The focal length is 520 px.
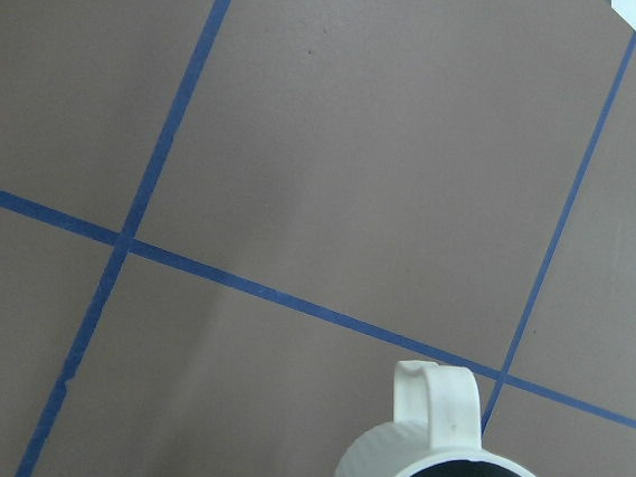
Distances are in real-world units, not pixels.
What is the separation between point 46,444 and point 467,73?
1.464 ft

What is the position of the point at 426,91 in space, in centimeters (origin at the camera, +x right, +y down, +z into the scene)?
(9.4, -12.8, 45.2)

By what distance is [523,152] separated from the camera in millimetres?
508

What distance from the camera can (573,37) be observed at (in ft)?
1.703

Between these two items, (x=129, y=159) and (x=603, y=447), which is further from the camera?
(x=603, y=447)

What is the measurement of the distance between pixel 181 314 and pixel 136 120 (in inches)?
5.56

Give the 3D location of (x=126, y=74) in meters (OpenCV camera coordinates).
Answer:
(-0.128, -0.110, 0.350)

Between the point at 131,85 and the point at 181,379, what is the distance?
0.698 ft

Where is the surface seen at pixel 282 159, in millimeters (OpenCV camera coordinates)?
(-28, -61, 403)

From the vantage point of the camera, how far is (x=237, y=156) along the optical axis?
1.272 feet

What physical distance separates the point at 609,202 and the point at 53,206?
547mm

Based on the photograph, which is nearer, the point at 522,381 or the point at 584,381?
the point at 522,381

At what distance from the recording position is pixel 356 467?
0.205 metres

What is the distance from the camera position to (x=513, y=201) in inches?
20.09

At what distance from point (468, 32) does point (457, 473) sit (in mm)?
382

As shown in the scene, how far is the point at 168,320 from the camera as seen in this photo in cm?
37.9

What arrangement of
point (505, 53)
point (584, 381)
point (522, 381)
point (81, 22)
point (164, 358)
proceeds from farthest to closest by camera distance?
point (584, 381)
point (522, 381)
point (505, 53)
point (164, 358)
point (81, 22)

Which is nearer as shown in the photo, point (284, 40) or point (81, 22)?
point (81, 22)

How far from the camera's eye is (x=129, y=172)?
357 mm

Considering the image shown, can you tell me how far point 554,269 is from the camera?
54.7 cm

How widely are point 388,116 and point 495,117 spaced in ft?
0.391

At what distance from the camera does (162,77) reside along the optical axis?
359 millimetres

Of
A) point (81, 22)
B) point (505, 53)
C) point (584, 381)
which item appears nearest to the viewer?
point (81, 22)
